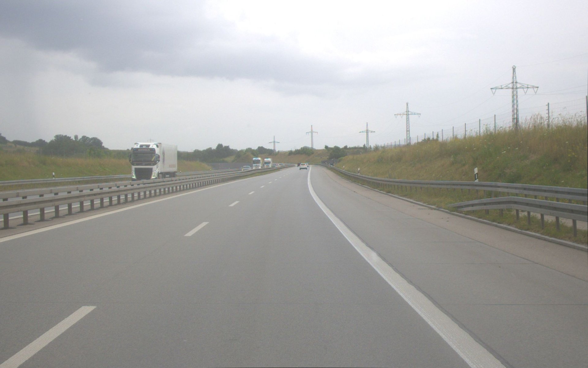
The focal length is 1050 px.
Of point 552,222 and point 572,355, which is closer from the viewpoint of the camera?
point 572,355

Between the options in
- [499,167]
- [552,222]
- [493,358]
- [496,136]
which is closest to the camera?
[493,358]

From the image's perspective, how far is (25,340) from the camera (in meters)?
9.16

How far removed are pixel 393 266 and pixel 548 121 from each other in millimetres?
32081

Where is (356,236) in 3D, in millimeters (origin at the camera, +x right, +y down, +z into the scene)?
(1407, 1224, 23082)

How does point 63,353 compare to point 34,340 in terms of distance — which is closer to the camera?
point 63,353

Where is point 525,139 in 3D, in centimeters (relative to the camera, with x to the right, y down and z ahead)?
(1027, -177, 4614)

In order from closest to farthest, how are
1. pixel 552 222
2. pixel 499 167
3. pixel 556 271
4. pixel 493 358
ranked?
pixel 493 358
pixel 556 271
pixel 552 222
pixel 499 167

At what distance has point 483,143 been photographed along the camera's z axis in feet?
180

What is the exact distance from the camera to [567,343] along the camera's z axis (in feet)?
30.1

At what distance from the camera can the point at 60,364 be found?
26.3 ft

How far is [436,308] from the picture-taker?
11462 millimetres

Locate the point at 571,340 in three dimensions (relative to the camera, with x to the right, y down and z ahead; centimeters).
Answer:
(251, 143, 943)

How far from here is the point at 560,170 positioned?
38.9 meters

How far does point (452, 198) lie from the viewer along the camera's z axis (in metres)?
41.3

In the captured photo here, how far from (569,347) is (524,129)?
131 ft

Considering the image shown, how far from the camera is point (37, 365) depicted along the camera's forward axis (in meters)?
8.08

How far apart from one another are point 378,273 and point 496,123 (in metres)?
37.9

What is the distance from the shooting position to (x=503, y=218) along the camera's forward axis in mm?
28211

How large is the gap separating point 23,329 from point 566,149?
3341 centimetres

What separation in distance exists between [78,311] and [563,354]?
500 cm

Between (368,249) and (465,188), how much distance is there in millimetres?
26831
